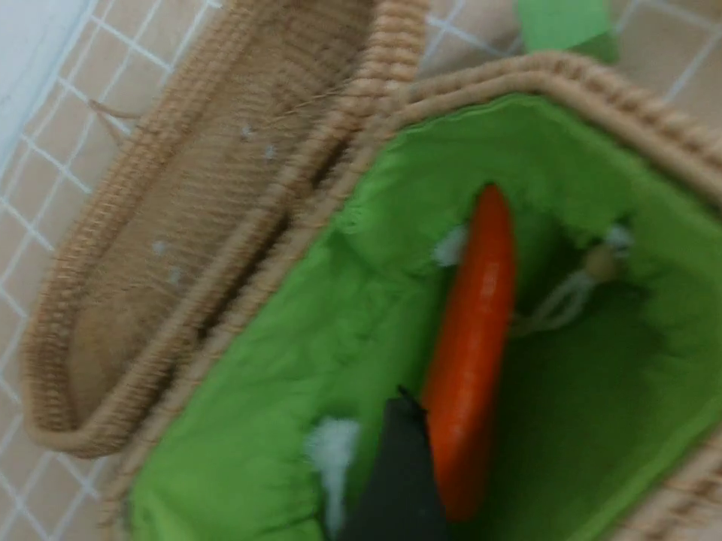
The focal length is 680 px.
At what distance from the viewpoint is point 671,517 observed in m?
0.175

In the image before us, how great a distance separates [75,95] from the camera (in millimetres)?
488

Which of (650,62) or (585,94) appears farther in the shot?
(650,62)

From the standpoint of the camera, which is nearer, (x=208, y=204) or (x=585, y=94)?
(x=585, y=94)

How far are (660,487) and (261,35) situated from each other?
0.989 feet

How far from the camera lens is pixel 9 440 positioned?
46.6 cm

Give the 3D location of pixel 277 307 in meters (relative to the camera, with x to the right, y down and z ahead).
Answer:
(-0.030, 0.013, 0.242)

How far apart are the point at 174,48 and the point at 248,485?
1.008 feet

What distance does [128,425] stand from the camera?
31.3 centimetres

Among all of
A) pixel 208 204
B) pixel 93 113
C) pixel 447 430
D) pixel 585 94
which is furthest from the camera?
pixel 93 113

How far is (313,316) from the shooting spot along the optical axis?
0.863 ft

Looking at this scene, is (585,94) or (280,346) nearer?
(585,94)

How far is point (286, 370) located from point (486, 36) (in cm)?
20.3

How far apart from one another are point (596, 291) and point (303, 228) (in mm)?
106

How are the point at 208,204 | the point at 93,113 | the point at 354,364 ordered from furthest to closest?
the point at 93,113, the point at 208,204, the point at 354,364

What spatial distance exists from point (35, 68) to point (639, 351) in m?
0.453

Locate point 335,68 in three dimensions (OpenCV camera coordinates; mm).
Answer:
(-13, -103, 347)

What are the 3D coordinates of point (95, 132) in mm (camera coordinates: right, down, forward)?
(-184, -96, 469)

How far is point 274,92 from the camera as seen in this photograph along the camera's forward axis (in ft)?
1.192

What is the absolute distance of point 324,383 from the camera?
0.283 m

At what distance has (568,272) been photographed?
251 millimetres

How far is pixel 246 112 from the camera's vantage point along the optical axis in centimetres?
37.0

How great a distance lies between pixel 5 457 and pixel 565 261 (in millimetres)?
407
